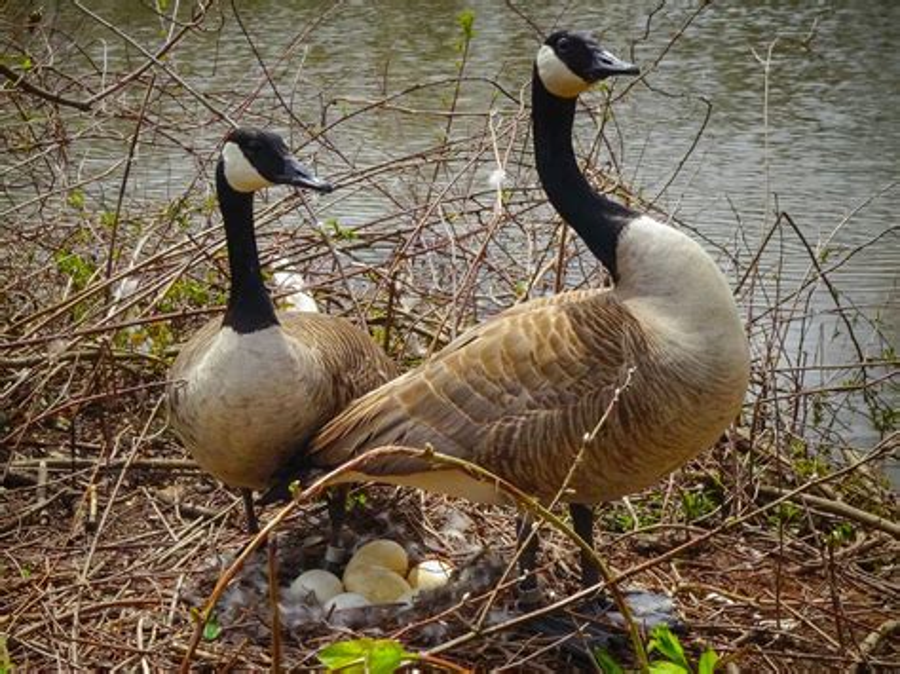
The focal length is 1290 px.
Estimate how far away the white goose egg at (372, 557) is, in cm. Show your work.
Opposite edges: (346, 565), (409, 568)
Actual span ≈ 20.4 cm
Span in pixels = √((409 - 346)² + (568 - 565)²) = 63 px
Depth = focal length × actual span / span in pixels = 1290 × 20.4 / 63 = 417.7 cm
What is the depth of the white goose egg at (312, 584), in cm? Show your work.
Opposite edges: (293, 580), (342, 592)
Actual span ≈ 15.7 cm
Span in pixels = √((342 - 293)² + (592 - 580)²) = 50 px
Depth = focal length × actual span / span in pixels = 1290 × 15.7 / 50 = 405.1 cm
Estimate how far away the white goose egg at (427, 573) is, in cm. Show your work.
Opposite edges: (407, 579), (452, 570)
Actual span ≈ 14.8 cm
Span in pixels = √((452 - 407)² + (579 - 570)²) = 46 px
Depth = focal length × actual span / span in pixels = 1290 × 14.8 / 46 = 415.0 cm
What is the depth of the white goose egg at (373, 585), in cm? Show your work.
Opposite edges: (346, 572), (407, 599)
Actual span ≈ 20.8 cm
Span in pixels = √((407 - 346)² + (599 - 572)²) = 67 px
Depth = focal length × actual span / span in pixels = 1290 × 20.8 / 67 = 400.5 cm
